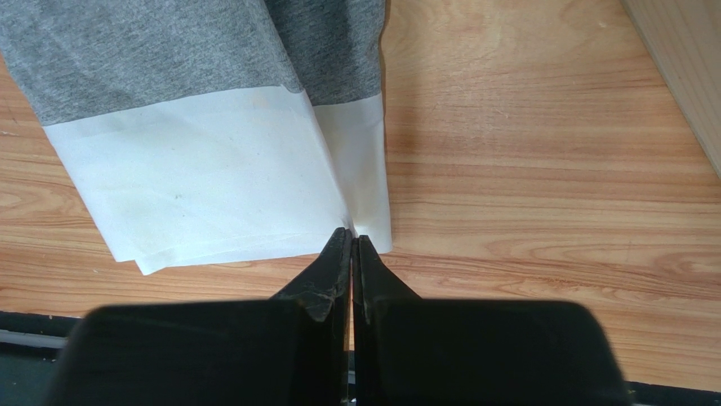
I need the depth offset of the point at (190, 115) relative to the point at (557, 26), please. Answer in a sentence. Compared with the point at (557, 26), the point at (190, 115) is farther from the lens by 3.1 centimetres.
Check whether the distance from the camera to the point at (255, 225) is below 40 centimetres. Yes.
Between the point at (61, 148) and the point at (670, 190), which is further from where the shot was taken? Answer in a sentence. Of the point at (670, 190) and the point at (61, 148), the more remote from the camera is the point at (61, 148).
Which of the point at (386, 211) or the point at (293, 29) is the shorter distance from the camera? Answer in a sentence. Of the point at (386, 211) and the point at (293, 29), the shallower in depth is the point at (293, 29).
